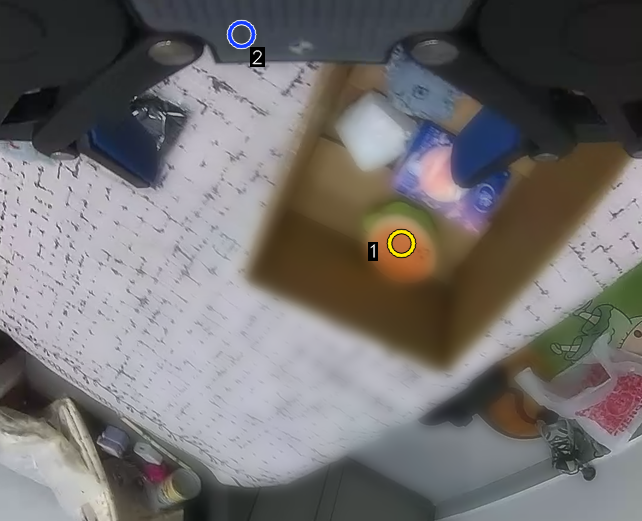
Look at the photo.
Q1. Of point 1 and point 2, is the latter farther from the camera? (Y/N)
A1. N.

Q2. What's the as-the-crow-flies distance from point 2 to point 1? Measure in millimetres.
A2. ~264mm.

